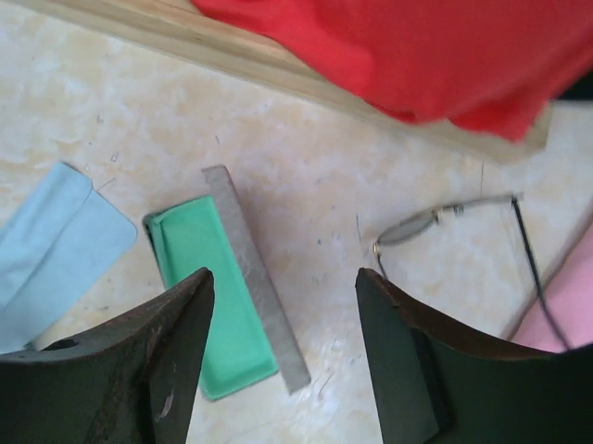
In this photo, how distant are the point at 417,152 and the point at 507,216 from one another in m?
0.110

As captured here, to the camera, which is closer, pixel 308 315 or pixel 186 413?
pixel 186 413

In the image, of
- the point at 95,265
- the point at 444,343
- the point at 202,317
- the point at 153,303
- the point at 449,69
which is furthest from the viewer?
the point at 95,265

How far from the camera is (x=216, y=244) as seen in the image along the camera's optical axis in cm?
31.7

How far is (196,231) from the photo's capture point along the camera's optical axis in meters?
0.316

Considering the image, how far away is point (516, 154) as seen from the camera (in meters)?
0.334

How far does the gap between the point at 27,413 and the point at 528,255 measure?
402 mm

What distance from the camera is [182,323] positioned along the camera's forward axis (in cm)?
10.3

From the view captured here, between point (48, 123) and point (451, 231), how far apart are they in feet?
1.251

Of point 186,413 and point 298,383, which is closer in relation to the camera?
point 186,413

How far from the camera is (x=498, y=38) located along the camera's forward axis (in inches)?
7.07

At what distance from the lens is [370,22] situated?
26.5 centimetres

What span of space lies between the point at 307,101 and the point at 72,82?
21.4cm

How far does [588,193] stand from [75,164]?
1.641 feet

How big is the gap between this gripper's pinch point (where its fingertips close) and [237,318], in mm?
177

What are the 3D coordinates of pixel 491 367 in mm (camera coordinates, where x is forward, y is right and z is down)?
(52, 28, 21)

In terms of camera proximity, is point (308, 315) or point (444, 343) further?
point (308, 315)

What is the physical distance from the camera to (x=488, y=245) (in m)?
0.350

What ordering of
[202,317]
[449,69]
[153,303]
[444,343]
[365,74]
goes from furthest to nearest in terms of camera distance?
[365,74], [449,69], [202,317], [153,303], [444,343]

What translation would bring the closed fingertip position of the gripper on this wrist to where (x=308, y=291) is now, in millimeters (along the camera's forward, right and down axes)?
(173, 14, 39)

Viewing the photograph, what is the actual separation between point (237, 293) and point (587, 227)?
0.354 m

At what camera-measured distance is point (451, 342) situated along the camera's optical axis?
0.243ft

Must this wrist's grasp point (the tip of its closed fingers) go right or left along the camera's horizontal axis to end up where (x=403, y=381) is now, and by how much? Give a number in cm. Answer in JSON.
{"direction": "right", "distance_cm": 3.1}

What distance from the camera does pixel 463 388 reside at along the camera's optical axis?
6.0 cm

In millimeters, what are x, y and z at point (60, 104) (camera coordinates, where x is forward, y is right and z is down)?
(321, -211, -107)

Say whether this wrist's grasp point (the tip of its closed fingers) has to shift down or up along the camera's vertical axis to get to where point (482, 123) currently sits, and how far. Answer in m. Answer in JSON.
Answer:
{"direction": "up", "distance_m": 0.084}

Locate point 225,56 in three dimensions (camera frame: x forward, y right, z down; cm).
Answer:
(31.6, -6.2, -14.8)
